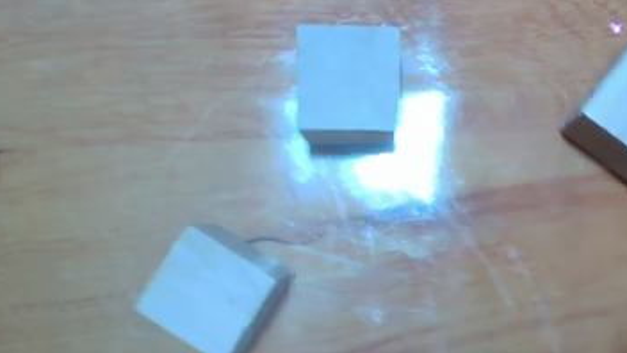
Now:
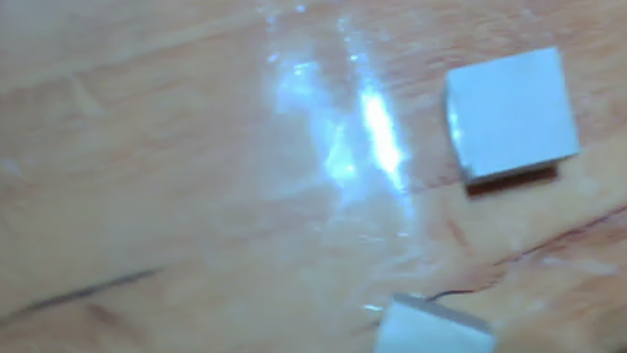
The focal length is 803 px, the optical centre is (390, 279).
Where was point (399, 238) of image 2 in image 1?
[234, 176]
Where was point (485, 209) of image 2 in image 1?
[322, 169]
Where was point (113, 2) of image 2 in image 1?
out of view
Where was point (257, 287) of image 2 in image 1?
[91, 190]
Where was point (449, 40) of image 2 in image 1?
[325, 5]
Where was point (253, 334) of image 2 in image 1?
[77, 232]
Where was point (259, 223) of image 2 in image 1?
[107, 131]
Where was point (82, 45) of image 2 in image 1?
out of view
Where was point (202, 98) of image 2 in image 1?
[83, 3]
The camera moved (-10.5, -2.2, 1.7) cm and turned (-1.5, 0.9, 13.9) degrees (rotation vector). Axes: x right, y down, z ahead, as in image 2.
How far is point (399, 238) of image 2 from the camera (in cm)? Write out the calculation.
In image 1: (234, 176)
Lens distortion: small
Corrected for the turn = (234, 176) rotated by (1.5, -0.9, -13.9) degrees = (198, 197)
Shift in x = 198 - 399 = -201 px
Pixels from centre = 198 - 390 = -192 px
Depth = (focal length * move right - pixels from centre * move ahead) / shift = (803 * (-10.5) - (-192) * 1.7) / (-201) = (-8431.5 - (-326.4)) / (-201) = -8105.1 / (-201) = 40.3 cm
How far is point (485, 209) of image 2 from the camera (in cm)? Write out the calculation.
In image 1: (322, 169)
Lens distortion: small
Corrected for the turn = (322, 169) rotated by (1.5, -0.9, -13.9) degrees = (282, 169)
Shift in x = 282 - 485 = -203 px
Pixels from centre = 282 - 390 = -108 px
Depth = (focal length * move right - pixels from centre * move ahead) / shift = (803 * (-10.5) - (-108) * 1.7) / (-203) = (-8431.5 - (-183.6)) / (-203) = -8247.9 / (-203) = 40.6 cm
